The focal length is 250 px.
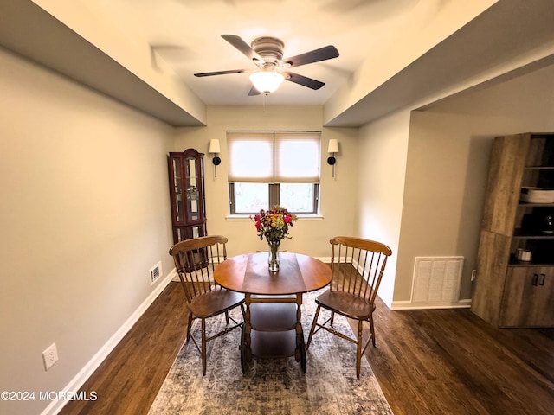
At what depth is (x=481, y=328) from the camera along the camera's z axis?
8.27 feet

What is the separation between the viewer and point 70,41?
127 cm

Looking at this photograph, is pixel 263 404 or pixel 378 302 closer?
pixel 263 404

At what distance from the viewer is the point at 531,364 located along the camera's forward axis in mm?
2047

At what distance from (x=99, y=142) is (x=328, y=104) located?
9.30ft

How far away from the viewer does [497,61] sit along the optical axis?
1490 mm

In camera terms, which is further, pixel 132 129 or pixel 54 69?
pixel 132 129

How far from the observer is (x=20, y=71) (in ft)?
4.61

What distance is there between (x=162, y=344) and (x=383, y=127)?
11.2 feet

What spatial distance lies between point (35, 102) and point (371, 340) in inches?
122

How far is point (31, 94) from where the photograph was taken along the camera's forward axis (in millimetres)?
1479

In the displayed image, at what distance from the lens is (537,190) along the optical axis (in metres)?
2.37

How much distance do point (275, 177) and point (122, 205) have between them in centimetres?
227

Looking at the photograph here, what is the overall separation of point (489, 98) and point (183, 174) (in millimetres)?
3680

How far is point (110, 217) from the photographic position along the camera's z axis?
2229mm

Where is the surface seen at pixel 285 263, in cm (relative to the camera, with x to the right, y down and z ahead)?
(8, 52, 232)

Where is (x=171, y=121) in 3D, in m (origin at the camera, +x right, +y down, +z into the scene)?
(-1.48, -1.21, 3.49)

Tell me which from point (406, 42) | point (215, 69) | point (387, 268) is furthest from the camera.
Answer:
point (387, 268)

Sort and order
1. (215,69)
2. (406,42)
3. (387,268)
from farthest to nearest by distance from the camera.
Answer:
(387,268)
(215,69)
(406,42)

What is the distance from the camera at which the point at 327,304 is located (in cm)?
207

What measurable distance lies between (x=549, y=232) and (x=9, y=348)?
4361 mm

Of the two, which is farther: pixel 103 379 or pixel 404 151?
pixel 404 151

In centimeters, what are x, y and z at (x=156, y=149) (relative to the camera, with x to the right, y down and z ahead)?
(-155, -75, 318)
